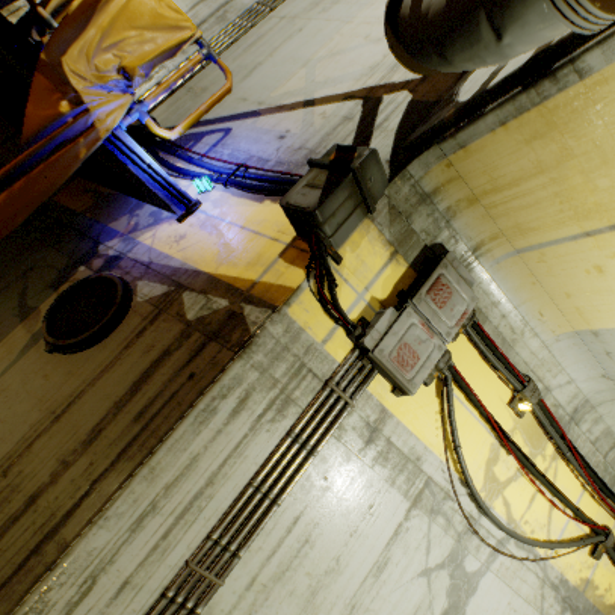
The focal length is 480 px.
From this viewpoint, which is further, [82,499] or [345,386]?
[345,386]

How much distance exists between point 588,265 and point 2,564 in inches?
186

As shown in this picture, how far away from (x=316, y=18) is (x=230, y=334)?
510cm

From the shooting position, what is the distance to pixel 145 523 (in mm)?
3276

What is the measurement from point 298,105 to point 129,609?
16.3 ft

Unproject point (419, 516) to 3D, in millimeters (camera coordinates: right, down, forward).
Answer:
(1006, 1880, 4057)

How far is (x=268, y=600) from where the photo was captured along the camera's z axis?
11.5ft

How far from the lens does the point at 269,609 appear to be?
138 inches

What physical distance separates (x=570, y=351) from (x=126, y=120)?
488 cm

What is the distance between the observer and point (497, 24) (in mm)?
2411

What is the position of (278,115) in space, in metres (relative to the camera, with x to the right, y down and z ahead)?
(-0.26, -2.04, 5.64)

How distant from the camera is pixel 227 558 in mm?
3408

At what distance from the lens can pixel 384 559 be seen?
3.89m

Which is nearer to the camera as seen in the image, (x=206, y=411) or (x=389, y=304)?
(x=206, y=411)

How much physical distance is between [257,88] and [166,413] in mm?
4294

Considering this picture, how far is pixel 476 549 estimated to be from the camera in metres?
4.26

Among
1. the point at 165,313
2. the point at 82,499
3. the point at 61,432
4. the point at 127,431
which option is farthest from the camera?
the point at 165,313

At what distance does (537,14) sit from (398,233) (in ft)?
7.00

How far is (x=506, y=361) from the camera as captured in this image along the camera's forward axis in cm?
448

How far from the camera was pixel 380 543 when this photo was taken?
153 inches

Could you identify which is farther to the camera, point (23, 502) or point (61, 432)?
point (61, 432)

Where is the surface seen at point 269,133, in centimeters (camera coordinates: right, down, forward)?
(-35, -179, 547)

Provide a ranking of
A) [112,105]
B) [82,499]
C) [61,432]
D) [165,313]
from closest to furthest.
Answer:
[82,499]
[61,432]
[165,313]
[112,105]
